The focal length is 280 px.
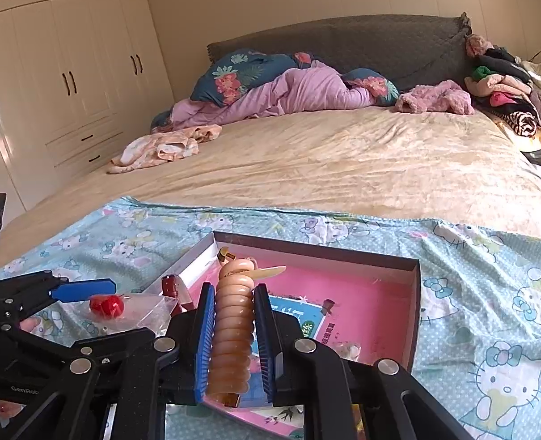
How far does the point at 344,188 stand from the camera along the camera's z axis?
1.835 feet

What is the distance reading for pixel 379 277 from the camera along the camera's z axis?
31.8cm

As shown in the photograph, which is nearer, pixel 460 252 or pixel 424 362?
pixel 424 362

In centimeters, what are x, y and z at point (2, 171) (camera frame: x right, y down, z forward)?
(-194.9, -38.2, 126.6)

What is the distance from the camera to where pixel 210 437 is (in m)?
0.183

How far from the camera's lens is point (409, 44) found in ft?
4.639

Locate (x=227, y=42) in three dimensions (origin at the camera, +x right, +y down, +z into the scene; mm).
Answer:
(-329, -1569, 2040)

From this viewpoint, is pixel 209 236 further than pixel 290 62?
No

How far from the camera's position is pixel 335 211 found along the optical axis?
18.97 inches

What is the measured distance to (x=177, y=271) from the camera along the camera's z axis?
355 mm

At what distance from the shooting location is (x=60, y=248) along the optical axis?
0.516 meters

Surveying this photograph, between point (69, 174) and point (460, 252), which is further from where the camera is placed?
point (69, 174)

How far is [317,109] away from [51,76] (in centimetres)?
208.7

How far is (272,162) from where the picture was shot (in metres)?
0.758

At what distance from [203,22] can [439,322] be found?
2849 millimetres

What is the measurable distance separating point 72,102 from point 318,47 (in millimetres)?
2032

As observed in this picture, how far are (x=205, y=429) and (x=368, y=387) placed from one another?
20.4 centimetres
